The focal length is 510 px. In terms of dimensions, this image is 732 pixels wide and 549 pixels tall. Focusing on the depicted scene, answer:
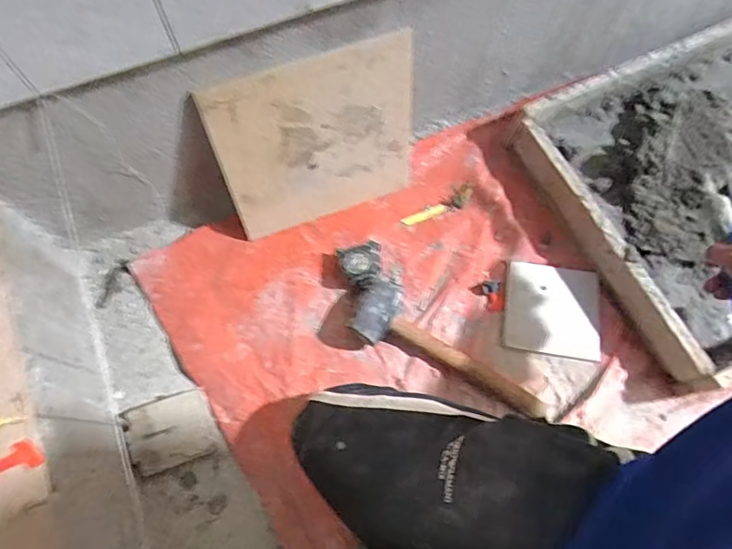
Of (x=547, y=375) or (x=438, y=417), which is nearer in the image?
(x=438, y=417)

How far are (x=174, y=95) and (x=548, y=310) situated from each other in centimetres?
63.1

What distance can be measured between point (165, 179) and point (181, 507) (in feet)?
1.586

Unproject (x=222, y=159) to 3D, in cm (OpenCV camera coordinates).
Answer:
(-20.5, -16.4, 71.5)

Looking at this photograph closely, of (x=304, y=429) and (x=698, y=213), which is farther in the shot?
(x=698, y=213)

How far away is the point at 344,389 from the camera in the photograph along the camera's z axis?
70.0 cm

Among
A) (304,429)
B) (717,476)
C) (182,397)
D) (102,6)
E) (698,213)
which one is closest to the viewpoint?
(717,476)

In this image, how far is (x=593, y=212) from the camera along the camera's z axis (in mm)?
817

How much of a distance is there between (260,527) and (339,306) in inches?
13.58

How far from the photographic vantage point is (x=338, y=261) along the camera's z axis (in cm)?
83.2

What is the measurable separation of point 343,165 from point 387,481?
18.55 inches

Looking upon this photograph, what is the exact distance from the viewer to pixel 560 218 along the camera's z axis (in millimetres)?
862

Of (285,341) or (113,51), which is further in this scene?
(285,341)

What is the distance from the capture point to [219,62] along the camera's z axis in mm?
602

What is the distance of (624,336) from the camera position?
0.816 metres

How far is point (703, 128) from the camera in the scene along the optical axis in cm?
65.9

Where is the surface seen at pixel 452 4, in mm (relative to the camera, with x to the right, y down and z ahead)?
(112, -350, 665)

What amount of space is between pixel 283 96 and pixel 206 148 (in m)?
0.135

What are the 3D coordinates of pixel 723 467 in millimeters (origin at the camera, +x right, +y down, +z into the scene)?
(228, 123, 335)

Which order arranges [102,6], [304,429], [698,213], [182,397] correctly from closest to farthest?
[102,6], [304,429], [182,397], [698,213]

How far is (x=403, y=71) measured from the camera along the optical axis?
2.413ft

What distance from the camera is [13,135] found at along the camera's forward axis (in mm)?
560

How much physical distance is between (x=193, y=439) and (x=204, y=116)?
45.3cm
